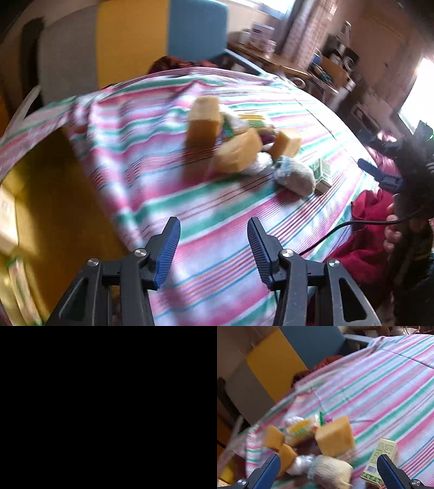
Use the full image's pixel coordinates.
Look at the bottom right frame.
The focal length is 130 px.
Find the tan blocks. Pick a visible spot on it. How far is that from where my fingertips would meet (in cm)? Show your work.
Where the fingertips would meet: at (329, 453), depth: about 12.9 cm
Tan blocks: at (335, 439), depth: about 22.5 cm
Forward = object depth - fingertip depth = 22.5 - 12.9 = 9.6 cm
Right of the fingertips: about 1.2 cm
Down from the fingertips: about 0.1 cm
Straight-line distance = sqrt(forward^2 + right^2 + down^2) = sqrt(9.6^2 + 1.2^2 + 0.1^2) = 9.7 cm
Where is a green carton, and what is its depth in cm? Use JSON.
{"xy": [381, 448], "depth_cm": 18.0}
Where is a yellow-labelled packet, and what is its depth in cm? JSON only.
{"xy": [299, 430], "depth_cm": 27.7}
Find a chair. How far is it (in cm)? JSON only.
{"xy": [295, 349], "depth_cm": 84.4}
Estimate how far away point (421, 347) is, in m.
0.33
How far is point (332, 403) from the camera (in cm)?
37.4
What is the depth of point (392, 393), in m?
0.28
